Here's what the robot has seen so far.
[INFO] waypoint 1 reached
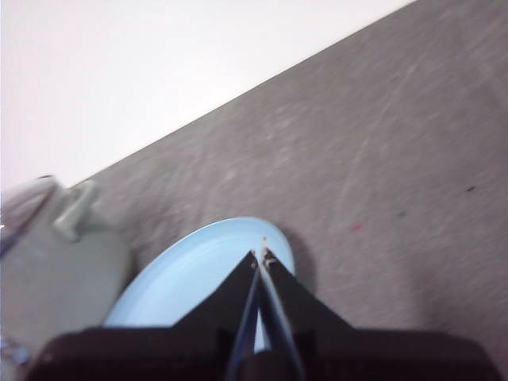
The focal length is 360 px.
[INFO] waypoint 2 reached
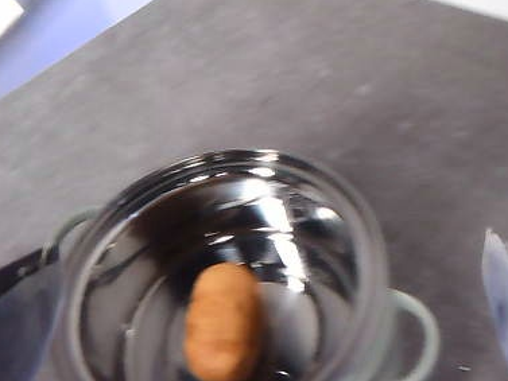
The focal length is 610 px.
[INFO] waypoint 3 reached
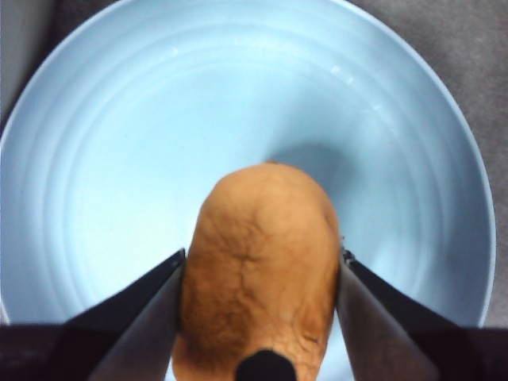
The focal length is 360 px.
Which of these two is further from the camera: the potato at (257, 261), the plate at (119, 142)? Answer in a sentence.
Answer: The plate, it's more distant.
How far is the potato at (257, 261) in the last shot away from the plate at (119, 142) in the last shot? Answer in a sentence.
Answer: It's about 10cm.
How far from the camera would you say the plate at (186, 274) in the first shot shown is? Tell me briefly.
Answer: Roughly 37cm.
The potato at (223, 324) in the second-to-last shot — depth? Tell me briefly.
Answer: Roughly 44cm from the viewpoint.
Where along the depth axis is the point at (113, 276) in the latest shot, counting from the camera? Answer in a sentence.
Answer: The camera is 17cm from the point at (113, 276) in the latest shot.
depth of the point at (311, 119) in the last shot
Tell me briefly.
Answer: 15cm, roughly.
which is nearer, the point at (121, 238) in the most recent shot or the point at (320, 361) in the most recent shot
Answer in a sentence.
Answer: The point at (320, 361) in the most recent shot is the nearer one.
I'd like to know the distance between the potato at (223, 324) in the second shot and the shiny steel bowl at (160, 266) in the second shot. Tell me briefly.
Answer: Roughly 11cm.
